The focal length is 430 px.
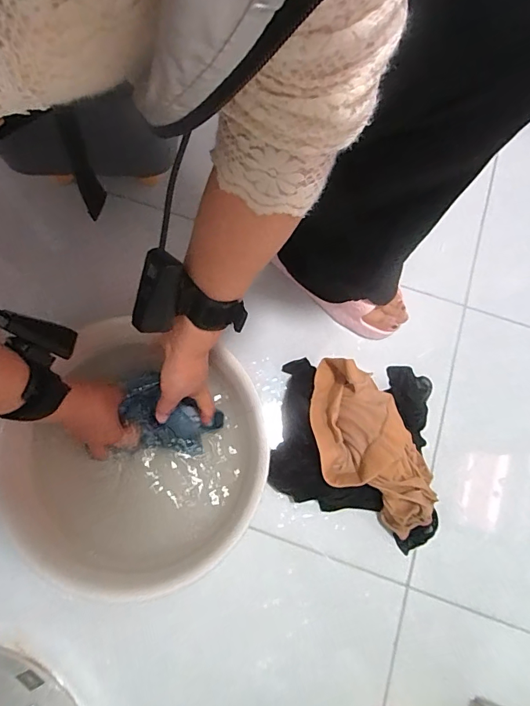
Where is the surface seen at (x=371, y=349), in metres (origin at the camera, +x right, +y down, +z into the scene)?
(0.158, -0.009, 0.654)

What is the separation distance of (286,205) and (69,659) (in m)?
0.582

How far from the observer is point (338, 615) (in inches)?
22.34

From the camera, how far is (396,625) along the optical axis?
1.855 feet

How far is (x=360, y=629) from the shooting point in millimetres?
564

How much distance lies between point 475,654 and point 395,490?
9.41 inches

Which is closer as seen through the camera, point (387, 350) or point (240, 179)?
point (240, 179)

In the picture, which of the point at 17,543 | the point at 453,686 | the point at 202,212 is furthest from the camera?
the point at 453,686

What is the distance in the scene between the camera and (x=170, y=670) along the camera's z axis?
0.527m

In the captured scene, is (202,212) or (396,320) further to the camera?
(396,320)

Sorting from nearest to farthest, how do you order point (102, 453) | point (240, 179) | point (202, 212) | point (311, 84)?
1. point (311, 84)
2. point (240, 179)
3. point (202, 212)
4. point (102, 453)

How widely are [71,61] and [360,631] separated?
0.645 meters

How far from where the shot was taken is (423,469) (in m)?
0.554

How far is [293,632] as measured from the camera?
0.562 m

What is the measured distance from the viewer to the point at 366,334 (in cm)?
64.2

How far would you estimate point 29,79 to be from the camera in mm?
167

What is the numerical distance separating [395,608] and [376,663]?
0.066 m

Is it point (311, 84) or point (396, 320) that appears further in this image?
point (396, 320)

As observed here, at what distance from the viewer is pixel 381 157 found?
14.88 inches

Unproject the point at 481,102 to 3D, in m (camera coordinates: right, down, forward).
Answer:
(0.149, -0.174, 0.295)

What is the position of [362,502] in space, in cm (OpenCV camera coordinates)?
(12.6, 19.4, 58.6)

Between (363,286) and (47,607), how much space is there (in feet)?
1.874

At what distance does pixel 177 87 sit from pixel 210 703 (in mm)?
637
